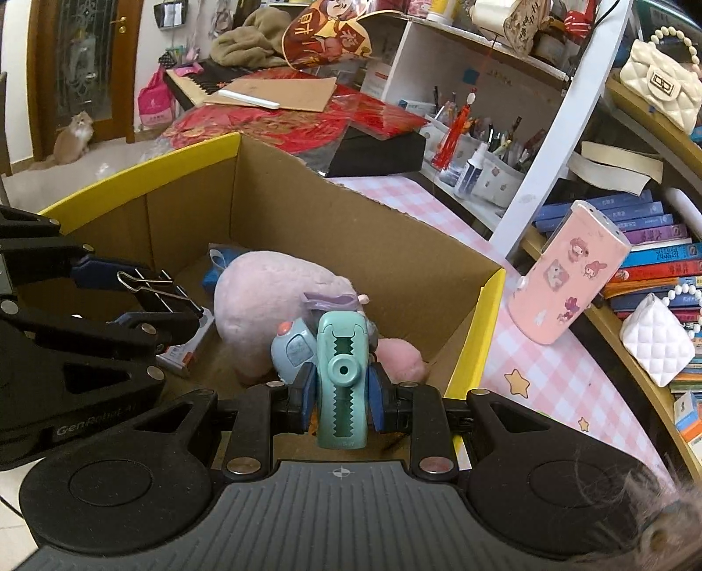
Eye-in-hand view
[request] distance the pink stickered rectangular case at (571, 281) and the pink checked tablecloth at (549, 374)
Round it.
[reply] approximately 11 cm
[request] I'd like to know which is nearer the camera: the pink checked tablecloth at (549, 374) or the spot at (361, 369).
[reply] the spot at (361, 369)
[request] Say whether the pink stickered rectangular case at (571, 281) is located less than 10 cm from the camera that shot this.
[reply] no
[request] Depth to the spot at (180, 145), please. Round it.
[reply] approximately 46 cm
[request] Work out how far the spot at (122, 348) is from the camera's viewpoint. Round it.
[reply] approximately 10 cm
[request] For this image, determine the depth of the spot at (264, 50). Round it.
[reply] approximately 75 cm
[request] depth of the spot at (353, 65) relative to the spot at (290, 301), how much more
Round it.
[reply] approximately 48 cm
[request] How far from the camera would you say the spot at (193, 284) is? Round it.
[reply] approximately 27 cm
